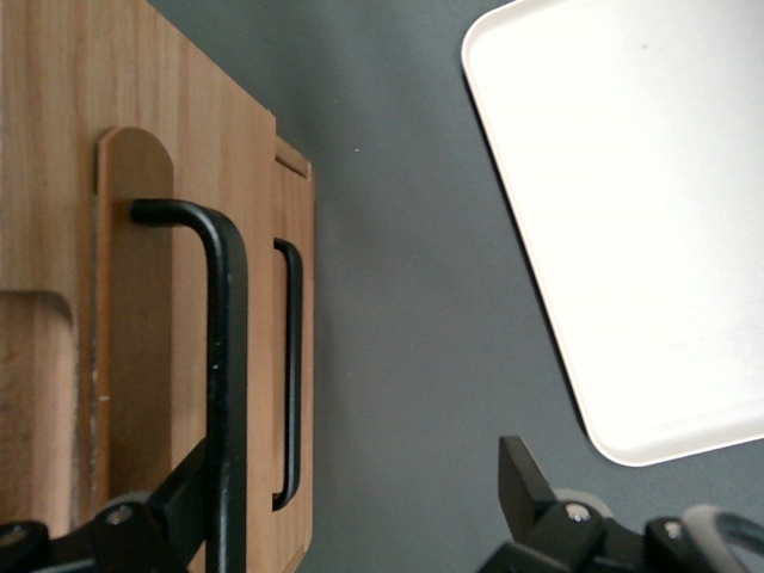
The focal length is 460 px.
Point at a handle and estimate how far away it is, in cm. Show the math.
Position in the image: (293, 373)
Opposite edges: (287, 504), (288, 241)
Span in pixels = √((288 - 287)² + (504 - 241)²) = 263 px
Real span ≈ 16.2 cm
Depth = focal length × real span / span in pixels = 460 × 16.2 / 263 = 28.3 cm
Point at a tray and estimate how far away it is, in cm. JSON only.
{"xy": [622, 106], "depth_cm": 36.6}
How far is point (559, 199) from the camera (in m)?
0.376
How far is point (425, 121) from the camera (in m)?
0.396
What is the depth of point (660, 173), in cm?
36.2
